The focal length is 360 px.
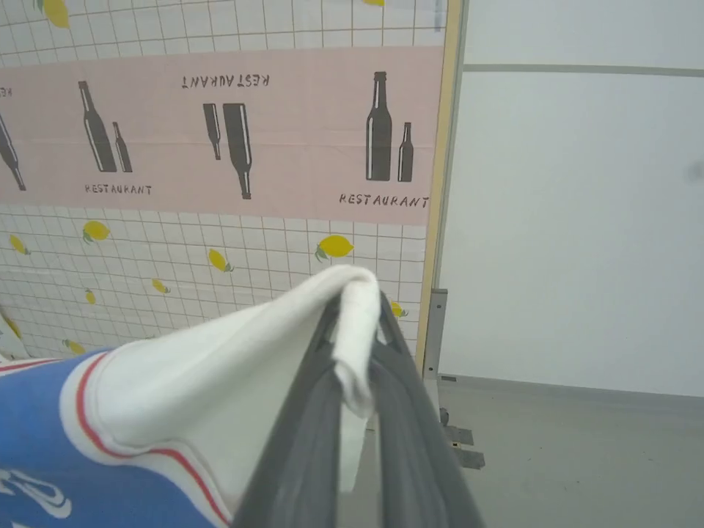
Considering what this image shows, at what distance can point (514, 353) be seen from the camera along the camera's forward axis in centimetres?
100.5

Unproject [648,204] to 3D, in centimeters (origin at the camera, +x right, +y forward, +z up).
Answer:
(64.3, 77.6, 12.8)

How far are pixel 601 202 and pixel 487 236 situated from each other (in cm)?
24.6

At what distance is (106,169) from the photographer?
773 millimetres

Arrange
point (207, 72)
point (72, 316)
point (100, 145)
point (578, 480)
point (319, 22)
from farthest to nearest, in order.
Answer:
point (72, 316)
point (578, 480)
point (100, 145)
point (207, 72)
point (319, 22)

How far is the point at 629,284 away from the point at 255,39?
96.7cm

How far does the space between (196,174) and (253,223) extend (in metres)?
0.15

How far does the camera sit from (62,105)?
2.368 feet

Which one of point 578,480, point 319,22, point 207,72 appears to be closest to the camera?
point 319,22

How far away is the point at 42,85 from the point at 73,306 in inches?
22.82

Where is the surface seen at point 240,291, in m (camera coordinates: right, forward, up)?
(-0.261, 0.858, -0.065)

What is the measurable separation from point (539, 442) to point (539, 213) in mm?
609

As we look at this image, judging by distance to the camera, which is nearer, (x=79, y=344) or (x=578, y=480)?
(x=578, y=480)

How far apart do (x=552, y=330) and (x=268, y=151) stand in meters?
0.83

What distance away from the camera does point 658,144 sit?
0.72 meters

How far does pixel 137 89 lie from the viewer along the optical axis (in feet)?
2.24

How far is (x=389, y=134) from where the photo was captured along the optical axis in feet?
2.12

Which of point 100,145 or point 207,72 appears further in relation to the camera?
point 100,145

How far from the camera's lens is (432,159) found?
0.65 metres

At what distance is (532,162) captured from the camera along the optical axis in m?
0.78

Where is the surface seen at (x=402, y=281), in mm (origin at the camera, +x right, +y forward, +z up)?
(109, 767, -36)

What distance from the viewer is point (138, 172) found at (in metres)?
0.76
